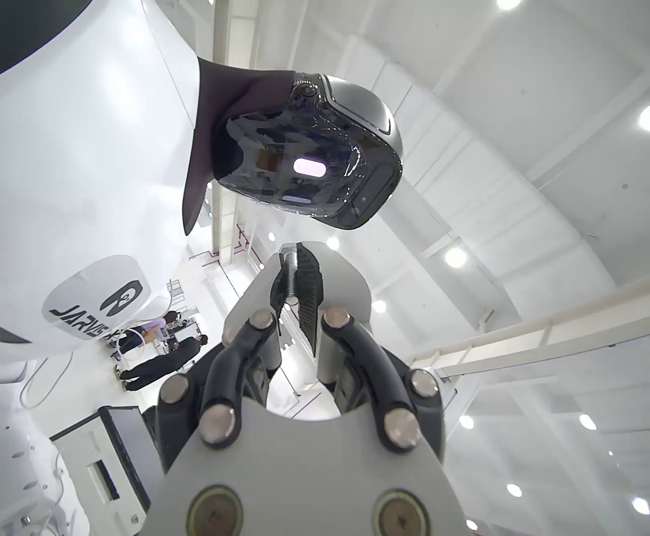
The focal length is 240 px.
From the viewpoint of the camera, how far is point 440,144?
2.315 m

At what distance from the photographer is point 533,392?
103.73 inches

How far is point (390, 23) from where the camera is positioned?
223.8 cm

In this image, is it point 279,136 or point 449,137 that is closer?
point 279,136

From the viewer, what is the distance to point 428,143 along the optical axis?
2.394 metres

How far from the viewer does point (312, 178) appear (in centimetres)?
27.4

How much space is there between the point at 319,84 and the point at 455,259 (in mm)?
3136

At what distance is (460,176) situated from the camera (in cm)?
230.2

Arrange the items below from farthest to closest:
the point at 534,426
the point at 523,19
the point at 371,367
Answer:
the point at 534,426 > the point at 523,19 > the point at 371,367

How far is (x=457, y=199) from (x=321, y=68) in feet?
7.942

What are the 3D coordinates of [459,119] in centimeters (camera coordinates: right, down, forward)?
(138.1, -130.9, 212.1)

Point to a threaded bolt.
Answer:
(291, 275)

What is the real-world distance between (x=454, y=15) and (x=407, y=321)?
12.108ft

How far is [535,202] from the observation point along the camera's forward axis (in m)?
1.915

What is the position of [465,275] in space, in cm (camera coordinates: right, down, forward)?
(188.3, 17.7, 286.5)

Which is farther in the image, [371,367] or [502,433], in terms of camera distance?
[502,433]

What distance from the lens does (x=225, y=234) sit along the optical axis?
6.680 metres

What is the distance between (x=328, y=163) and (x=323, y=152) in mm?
13

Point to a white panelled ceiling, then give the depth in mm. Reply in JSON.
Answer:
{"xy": [509, 152], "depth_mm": 2008}
